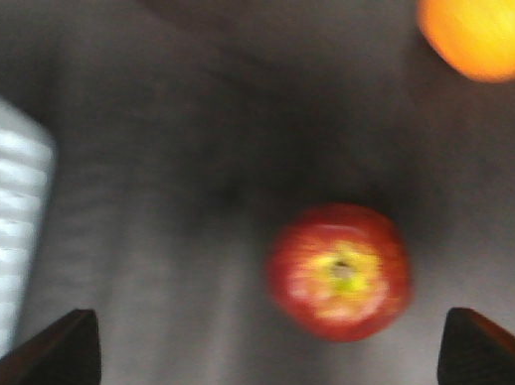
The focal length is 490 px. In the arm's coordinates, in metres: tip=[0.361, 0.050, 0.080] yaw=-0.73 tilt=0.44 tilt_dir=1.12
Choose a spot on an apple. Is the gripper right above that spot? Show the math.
Apple: pixel (338, 275)
Where the gripper would land: (296, 303)
Error right in the image ~ 0.018 m
Error up in the image ~ 0.014 m
Image right, in the arm's axes = (cos(yaw), sin(yaw)) = (cos(-0.73), sin(-0.73)) = (0.745, -0.667)
Image up, in the arm's axes = (-sin(yaw), cos(yaw)) = (0.667, 0.745)
Move = error right * image right + error up * image up = 0.018 * (0.745, -0.667) + 0.014 * (0.667, 0.745) = (0.023, -0.002) m
New position = tip + move = (0.361, 0.050) + (0.023, -0.002) = (0.384, 0.048) m
Length of the move = sqrt(0.023**2 + (-0.002)**2) = 0.023 m
Lined up (within 0.02 m)? 0.023 >= 0.02, so no
